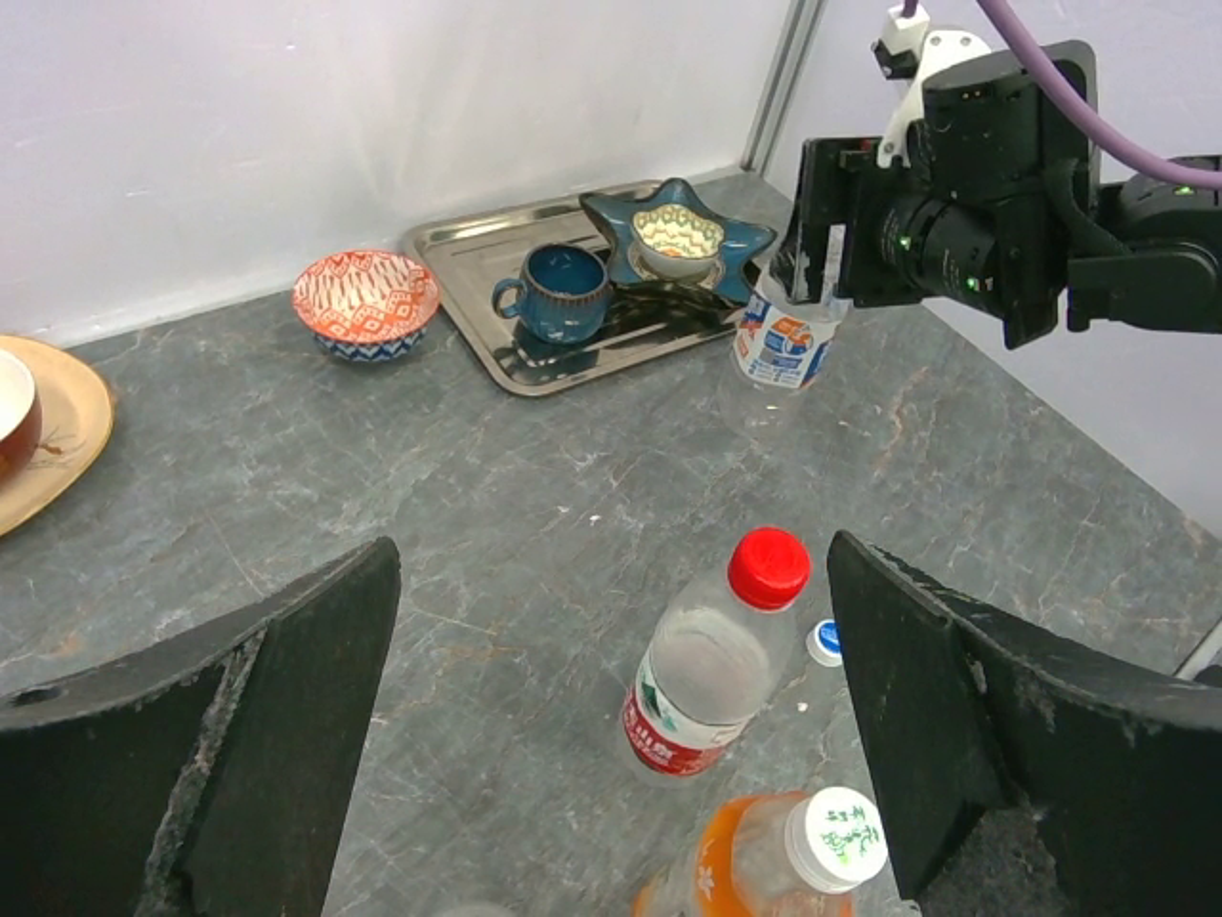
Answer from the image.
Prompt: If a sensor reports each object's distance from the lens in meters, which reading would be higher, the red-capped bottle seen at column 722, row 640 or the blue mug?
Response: the blue mug

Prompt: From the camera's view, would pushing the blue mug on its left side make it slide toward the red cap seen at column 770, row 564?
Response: yes

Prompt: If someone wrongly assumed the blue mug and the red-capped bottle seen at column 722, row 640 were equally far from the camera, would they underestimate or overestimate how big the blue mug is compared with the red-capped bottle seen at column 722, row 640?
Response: underestimate

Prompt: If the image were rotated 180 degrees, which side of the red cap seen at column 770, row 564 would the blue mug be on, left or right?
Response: right

